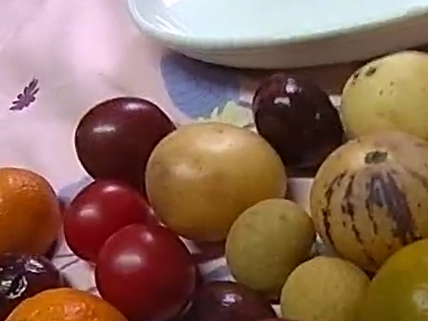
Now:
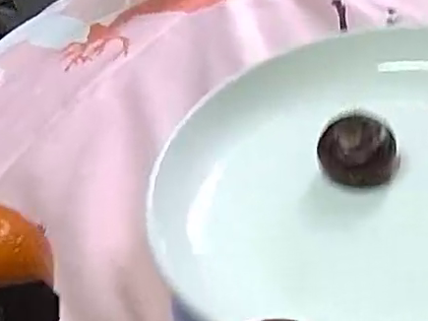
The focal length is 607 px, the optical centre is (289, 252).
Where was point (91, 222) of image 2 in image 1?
[79, 59]
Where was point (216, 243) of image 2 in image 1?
[197, 28]
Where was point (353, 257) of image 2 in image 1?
[323, 5]
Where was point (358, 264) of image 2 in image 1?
[329, 8]
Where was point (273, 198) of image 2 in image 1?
out of view
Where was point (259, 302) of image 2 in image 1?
hidden
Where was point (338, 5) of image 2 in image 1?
out of view
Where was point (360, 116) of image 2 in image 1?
out of view
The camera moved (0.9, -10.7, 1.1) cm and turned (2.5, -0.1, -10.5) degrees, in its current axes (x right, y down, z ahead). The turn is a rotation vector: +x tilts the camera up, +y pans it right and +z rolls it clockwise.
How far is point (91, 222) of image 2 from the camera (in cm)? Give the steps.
In image 1: (79, 59)
Lens distortion: too large to triangulate
Estimated depth ≈ 33.8 cm
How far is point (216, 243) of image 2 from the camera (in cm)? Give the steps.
In image 1: (197, 28)
Lens distortion: too large to triangulate
Estimated depth ≈ 29.5 cm
